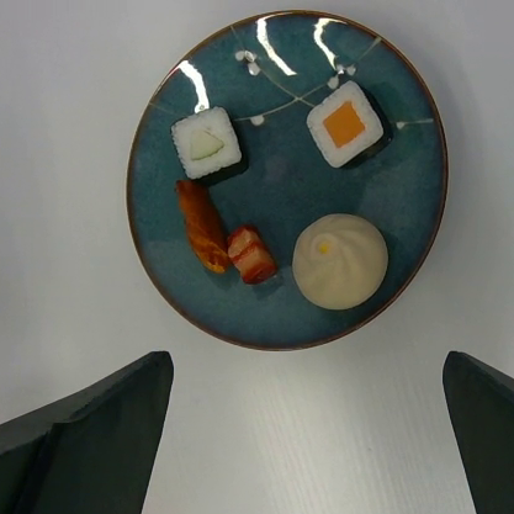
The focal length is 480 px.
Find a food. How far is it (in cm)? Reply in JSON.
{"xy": [340, 258], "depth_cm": 27.3}
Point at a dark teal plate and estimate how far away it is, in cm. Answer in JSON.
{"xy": [289, 187], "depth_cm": 32.4}
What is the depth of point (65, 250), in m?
0.383
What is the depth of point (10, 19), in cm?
39.5
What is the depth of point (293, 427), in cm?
33.4
